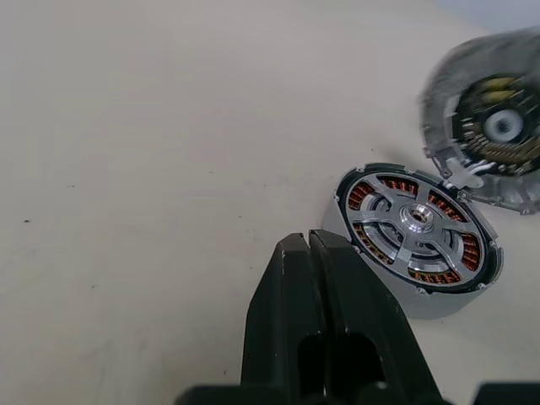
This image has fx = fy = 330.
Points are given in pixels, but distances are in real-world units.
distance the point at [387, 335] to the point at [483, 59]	7.3 inches
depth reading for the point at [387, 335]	2.5 inches
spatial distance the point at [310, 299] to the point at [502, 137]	7.0 inches
